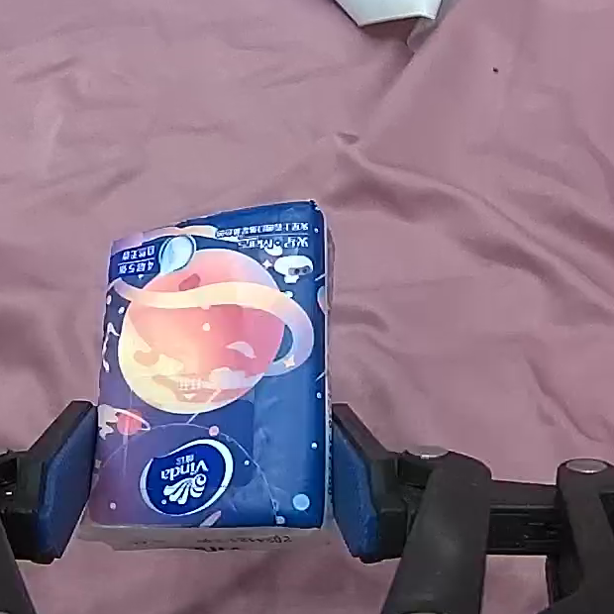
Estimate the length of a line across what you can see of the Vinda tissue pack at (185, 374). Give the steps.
True size ≈ 4.1 cm
Opposite edges: (99, 374), (326, 374)
Apparent size = 326 - 99 = 227 px
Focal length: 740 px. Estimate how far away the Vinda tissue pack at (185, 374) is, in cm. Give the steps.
Depth = focal length × true size / apparent size = 740 × 4.1 / 227 = 13.4 cm
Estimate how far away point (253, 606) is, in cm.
19.3
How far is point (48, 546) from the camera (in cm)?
9.3
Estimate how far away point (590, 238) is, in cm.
23.9
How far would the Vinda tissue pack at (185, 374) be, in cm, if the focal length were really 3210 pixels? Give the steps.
Depth = focal length × true size / apparent size = 3210 × 4.1 / 227 = 58.0 cm
